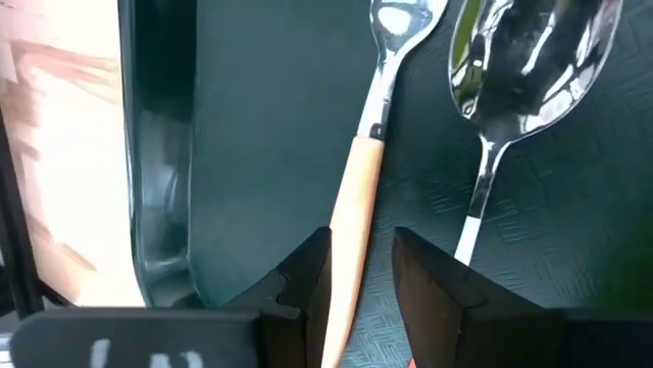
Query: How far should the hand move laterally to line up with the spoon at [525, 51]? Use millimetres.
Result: I'd say 42 millimetres right.
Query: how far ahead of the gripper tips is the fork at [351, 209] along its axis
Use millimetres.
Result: Approx. 11 millimetres.
